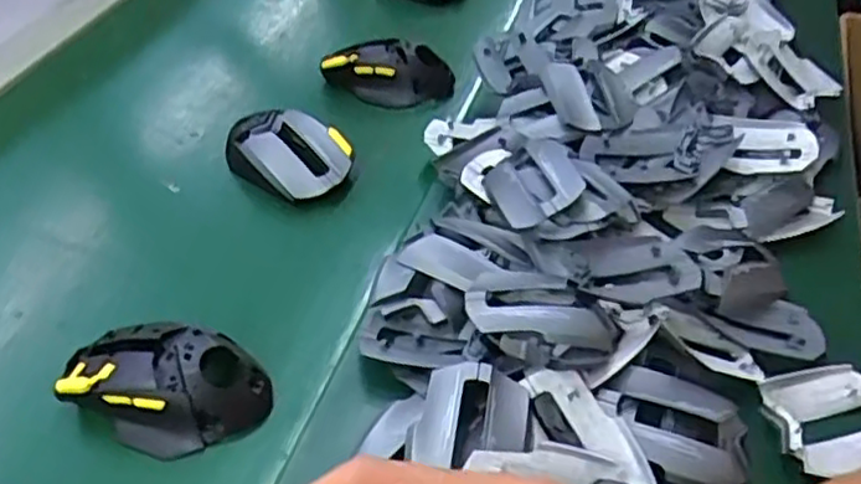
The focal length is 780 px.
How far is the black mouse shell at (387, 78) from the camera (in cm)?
68.9
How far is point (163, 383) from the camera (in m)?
0.421
